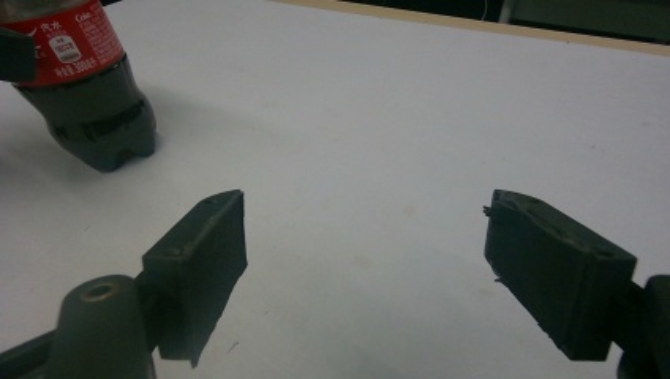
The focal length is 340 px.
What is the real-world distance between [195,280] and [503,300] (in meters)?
0.14

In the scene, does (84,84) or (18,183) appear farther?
(18,183)

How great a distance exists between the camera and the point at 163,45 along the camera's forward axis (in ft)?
1.34

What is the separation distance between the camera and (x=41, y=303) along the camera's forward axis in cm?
16.7

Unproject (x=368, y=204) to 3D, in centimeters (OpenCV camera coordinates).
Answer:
(2.0, 0.9, 20.1)

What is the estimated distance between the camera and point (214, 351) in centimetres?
14.5

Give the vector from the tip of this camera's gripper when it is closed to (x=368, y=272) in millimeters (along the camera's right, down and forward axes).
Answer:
(8, 34, 55)

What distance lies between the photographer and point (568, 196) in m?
0.19

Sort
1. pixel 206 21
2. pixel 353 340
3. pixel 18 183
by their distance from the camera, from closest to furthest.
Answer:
pixel 353 340
pixel 18 183
pixel 206 21

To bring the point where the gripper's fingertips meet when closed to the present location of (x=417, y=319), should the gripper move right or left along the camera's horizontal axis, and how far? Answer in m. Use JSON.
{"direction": "right", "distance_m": 0.027}

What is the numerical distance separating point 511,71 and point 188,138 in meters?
0.28

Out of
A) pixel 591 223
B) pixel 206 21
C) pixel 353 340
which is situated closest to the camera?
pixel 353 340

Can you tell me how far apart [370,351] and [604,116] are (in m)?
0.24

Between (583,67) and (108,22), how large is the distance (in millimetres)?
378

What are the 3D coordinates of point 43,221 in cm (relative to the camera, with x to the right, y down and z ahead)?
(-17.8, 2.0, 20.8)

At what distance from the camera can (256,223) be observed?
196 millimetres

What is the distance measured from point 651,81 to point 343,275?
30.9 centimetres

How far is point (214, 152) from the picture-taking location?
249mm

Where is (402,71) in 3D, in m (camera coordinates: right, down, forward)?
(0.064, -0.111, 0.324)

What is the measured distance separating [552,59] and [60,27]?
1.264 feet

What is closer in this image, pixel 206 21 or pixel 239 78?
pixel 239 78

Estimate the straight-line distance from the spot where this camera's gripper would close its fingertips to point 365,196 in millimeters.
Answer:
94

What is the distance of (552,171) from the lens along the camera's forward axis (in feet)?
0.69

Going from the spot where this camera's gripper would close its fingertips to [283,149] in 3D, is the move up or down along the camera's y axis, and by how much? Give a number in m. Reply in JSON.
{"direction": "up", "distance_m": 0.035}

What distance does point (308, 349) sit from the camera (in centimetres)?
14.3

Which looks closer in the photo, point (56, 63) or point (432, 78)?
point (56, 63)

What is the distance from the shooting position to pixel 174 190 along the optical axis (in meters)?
0.22
